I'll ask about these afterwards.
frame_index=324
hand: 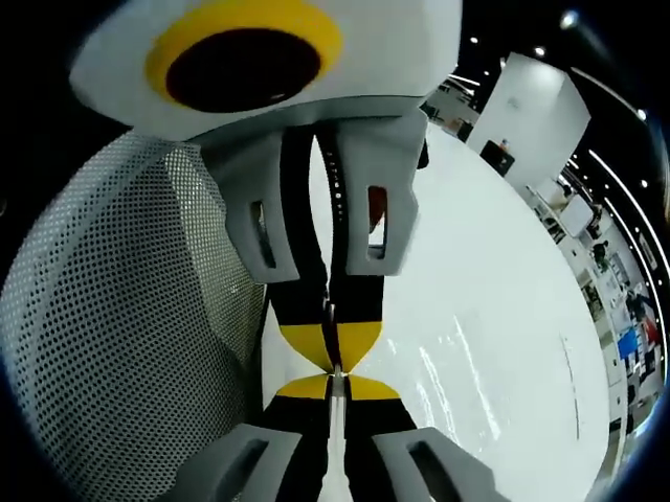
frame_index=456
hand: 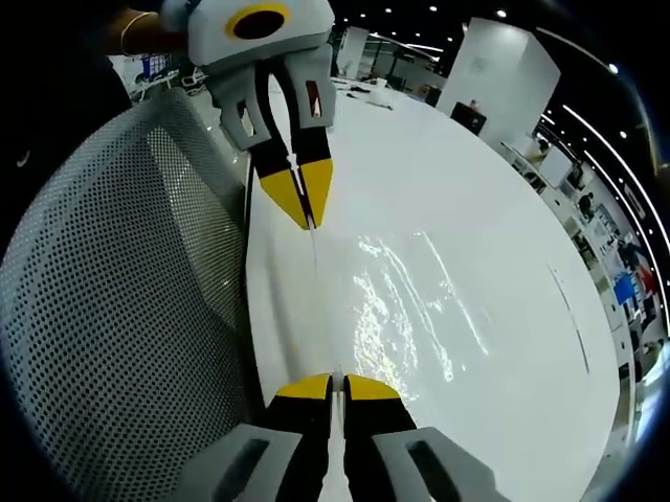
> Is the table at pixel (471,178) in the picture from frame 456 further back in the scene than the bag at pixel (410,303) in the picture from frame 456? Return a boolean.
True
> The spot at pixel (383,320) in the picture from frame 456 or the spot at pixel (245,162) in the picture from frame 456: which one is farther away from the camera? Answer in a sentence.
I'd go with the spot at pixel (245,162) in the picture from frame 456.
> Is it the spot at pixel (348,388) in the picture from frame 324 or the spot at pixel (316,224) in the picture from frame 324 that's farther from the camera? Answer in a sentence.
The spot at pixel (316,224) in the picture from frame 324 is the more distant one.
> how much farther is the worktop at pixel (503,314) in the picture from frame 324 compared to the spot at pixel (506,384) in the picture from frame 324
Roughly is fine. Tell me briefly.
3 inches, approximately.
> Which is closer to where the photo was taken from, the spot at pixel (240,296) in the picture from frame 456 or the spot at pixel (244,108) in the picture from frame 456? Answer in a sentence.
I'd say the spot at pixel (244,108) in the picture from frame 456.
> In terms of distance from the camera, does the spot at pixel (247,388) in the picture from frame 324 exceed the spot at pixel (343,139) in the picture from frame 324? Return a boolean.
True
